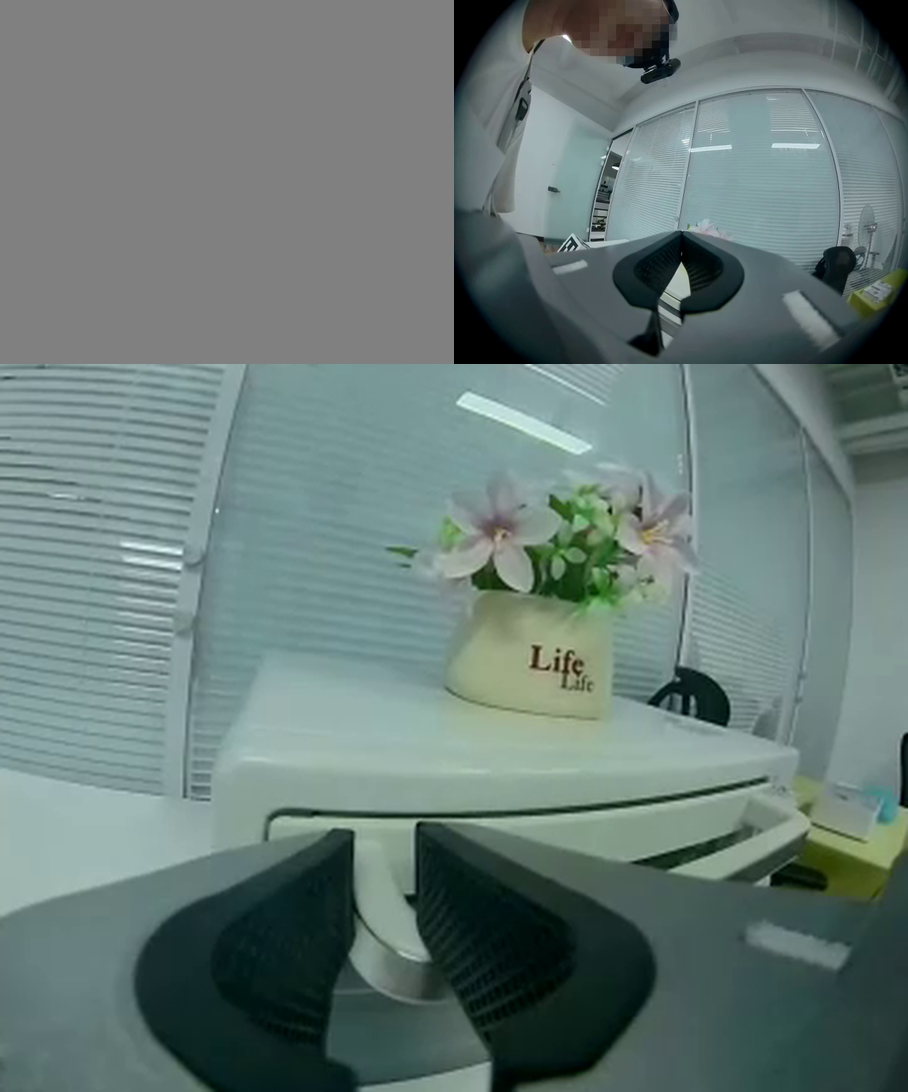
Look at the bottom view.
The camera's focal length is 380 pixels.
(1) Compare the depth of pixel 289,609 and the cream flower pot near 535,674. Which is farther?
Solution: pixel 289,609
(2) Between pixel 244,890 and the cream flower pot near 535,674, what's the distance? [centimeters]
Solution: 21.1
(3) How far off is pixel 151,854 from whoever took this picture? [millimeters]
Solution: 375
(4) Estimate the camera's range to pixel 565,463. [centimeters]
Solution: 63.8
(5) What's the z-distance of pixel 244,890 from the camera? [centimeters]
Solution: 7.2
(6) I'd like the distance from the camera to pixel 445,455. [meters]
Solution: 0.530
